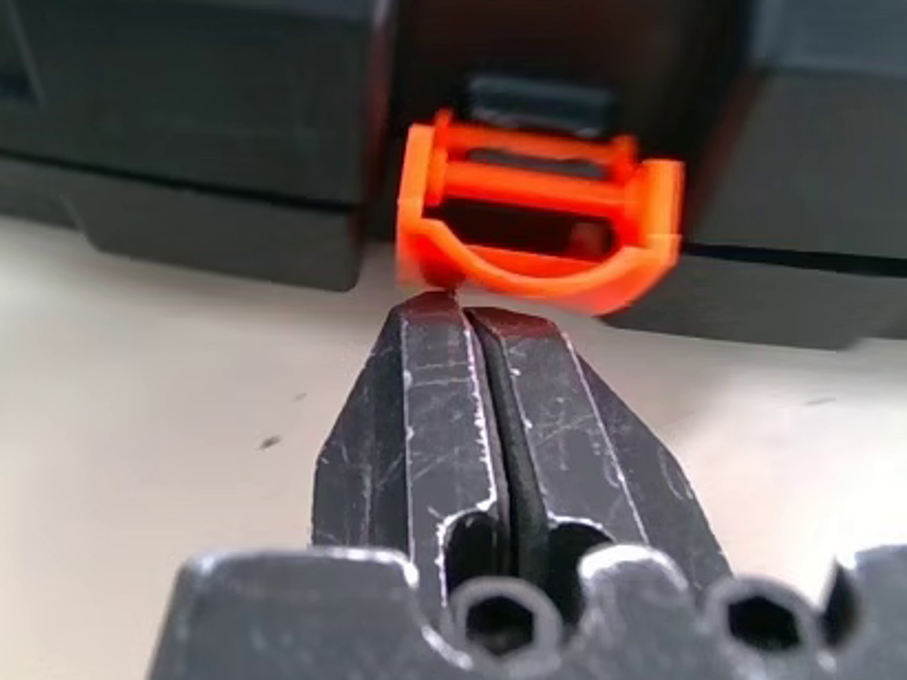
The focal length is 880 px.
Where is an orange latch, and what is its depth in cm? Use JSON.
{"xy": [543, 206], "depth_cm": 9.0}
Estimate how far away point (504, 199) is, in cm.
8.9
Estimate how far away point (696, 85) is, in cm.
8.9
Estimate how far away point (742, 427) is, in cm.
11.9
